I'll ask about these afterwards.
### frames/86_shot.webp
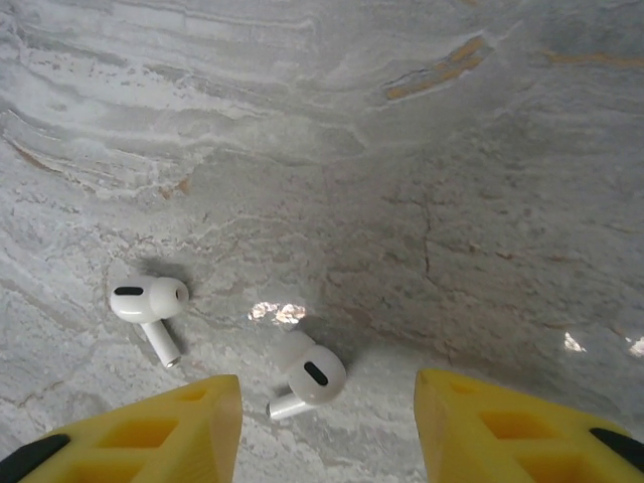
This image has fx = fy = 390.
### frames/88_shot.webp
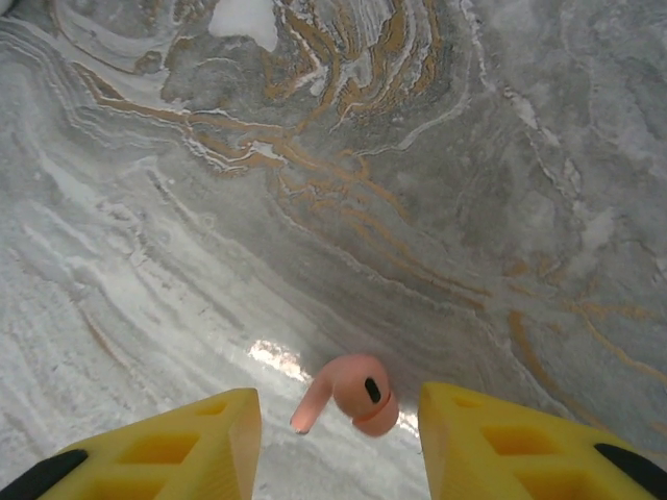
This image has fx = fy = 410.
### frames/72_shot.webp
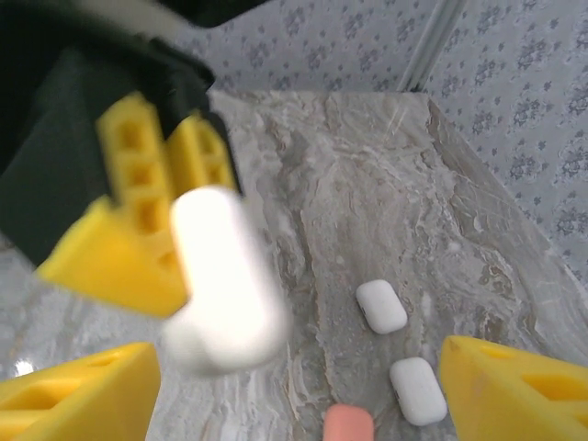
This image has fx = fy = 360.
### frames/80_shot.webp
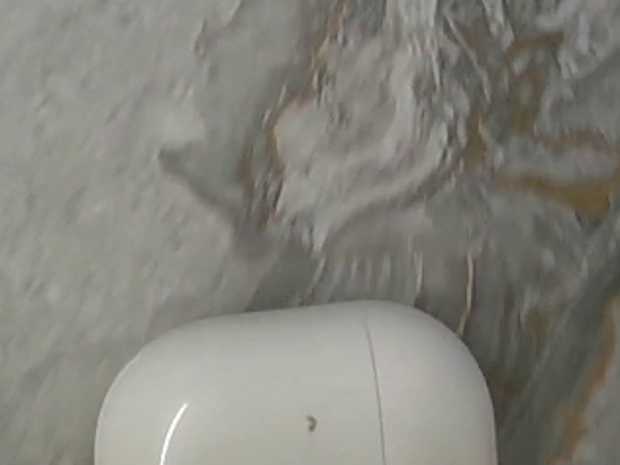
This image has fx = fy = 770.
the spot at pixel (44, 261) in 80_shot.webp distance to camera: 9.6 cm
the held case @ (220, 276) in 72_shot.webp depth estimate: 10.3 cm
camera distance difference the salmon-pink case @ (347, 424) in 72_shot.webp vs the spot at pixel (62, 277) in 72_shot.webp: 21.2 cm
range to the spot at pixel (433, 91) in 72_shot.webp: 76.1 cm
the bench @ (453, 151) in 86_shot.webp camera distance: 9.2 cm
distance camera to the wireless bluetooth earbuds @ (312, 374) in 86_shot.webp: 10.6 cm
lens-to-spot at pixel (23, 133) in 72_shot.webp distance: 10.8 cm
